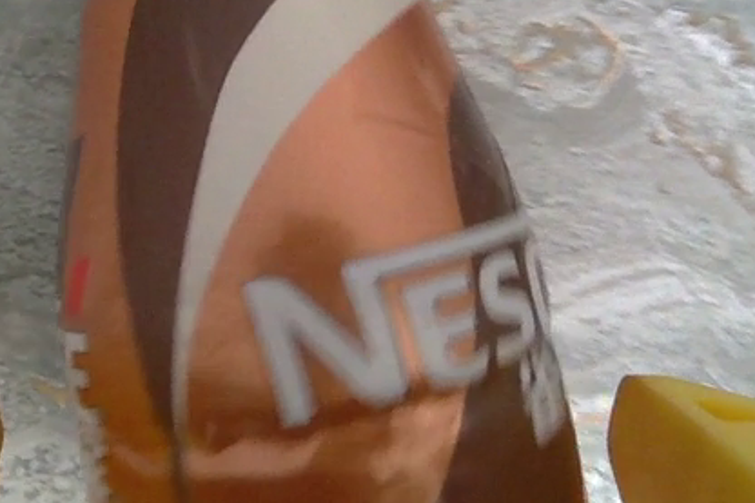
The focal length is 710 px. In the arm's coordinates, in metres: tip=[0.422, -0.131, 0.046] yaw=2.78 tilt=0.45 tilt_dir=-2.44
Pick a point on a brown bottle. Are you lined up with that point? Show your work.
Brown bottle: at (316, 378)
Spot straight below the gripper: (301, 420)
Error right in the image ≈ -0.005 m, after correcting for the viewing angle (in raw pixels, the point is right of the landing spot)
Error up in the image ≈ 0.016 m
Image right, in the arm's axes = (cos(yaw), sin(yaw)) = (cos(2.78), sin(2.78)) = (-0.935, 0.354)
Image up, in the arm's axes = (-sin(yaw), cos(yaw)) = (-0.354, -0.935)
Move = error right · image right + error up · image up = -0.005 · (-0.935, 0.354) + 0.016 · (-0.354, -0.935) = (-0.001, -0.017) m
New position = tip + move = (0.422, -0.131) + (-0.001, -0.017) = (0.421, -0.148) m
Length of the move = √((-0.001)² + (-0.017)²) = 0.017 m
Lined up (within 0.02 m)? 0.017 < 0.02, so yes
